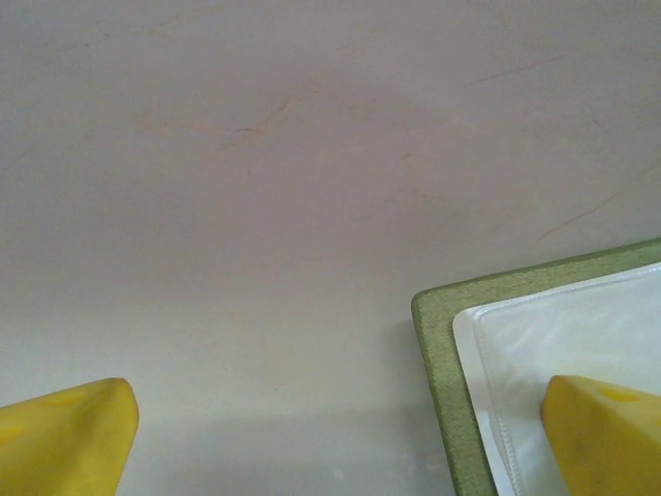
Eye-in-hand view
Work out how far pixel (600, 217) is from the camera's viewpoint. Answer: About 11.1cm
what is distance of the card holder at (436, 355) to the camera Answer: About 10.8cm
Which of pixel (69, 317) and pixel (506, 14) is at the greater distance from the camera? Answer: Pixel (69, 317)
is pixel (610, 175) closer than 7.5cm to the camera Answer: Nope
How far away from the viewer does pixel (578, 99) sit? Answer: About 11.2cm
